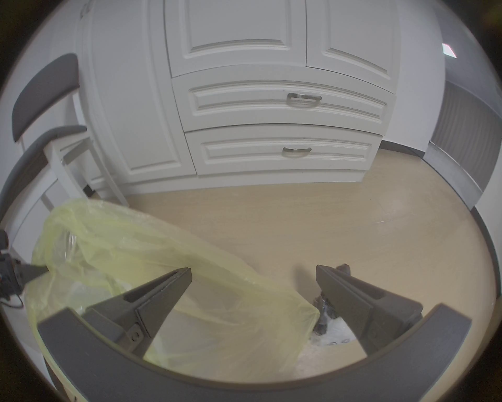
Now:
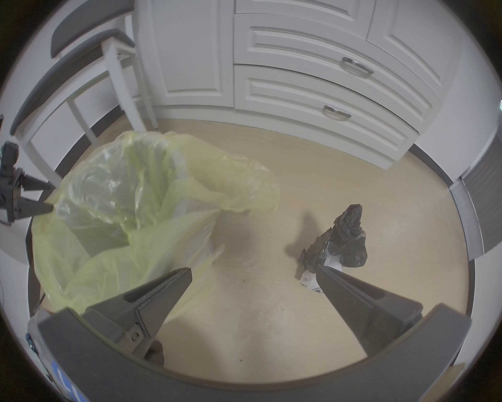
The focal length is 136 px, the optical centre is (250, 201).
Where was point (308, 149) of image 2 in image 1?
[280, 194]
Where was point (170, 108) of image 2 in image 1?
[137, 184]
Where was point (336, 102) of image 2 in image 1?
[293, 141]
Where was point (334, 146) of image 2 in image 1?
[304, 181]
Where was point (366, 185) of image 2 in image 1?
[347, 208]
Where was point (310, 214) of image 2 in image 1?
[300, 267]
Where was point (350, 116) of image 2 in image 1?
[310, 149]
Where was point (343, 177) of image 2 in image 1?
[322, 211]
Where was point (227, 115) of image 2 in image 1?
[193, 182]
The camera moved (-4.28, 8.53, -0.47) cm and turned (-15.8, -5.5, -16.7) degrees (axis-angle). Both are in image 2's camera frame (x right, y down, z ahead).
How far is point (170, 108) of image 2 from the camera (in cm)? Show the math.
Same point in image 1: (137, 184)
Lens distortion: too large to triangulate
Depth by eye ≈ 54.9 cm
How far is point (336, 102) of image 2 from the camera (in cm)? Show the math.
Same point in image 1: (293, 141)
Lens distortion: too large to triangulate
Depth by eye ≈ 36.6 cm
